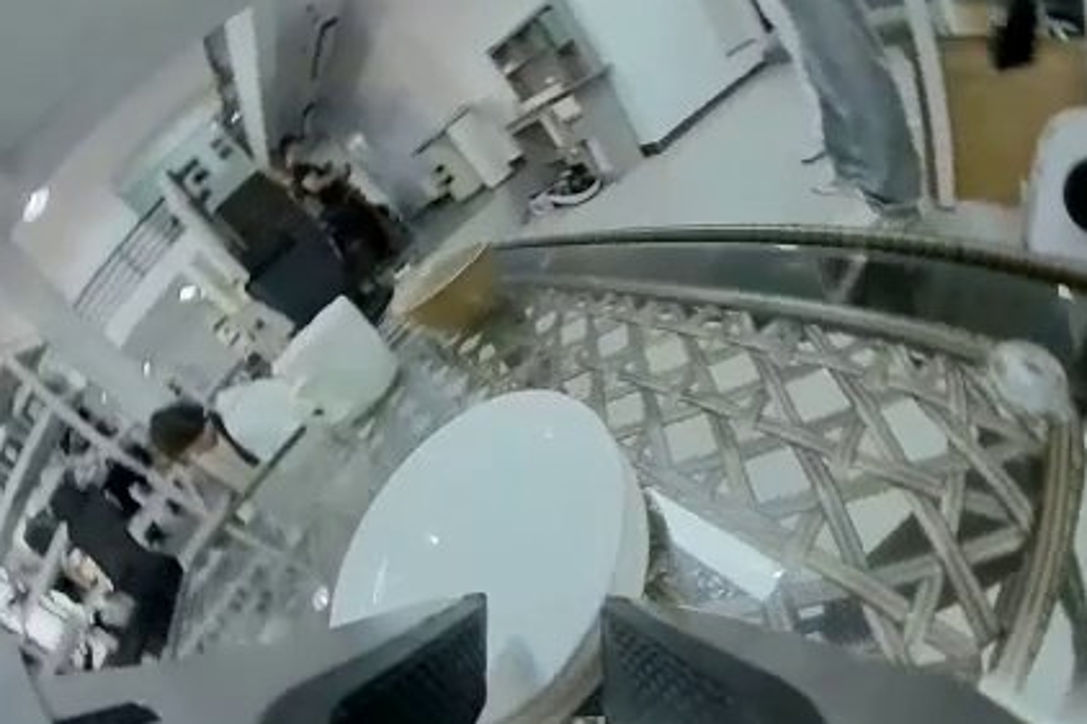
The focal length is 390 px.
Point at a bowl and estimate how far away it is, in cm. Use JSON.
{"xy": [449, 292], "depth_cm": 32.2}
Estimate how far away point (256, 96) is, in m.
2.910
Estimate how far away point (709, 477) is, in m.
0.148
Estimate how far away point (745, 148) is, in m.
1.849
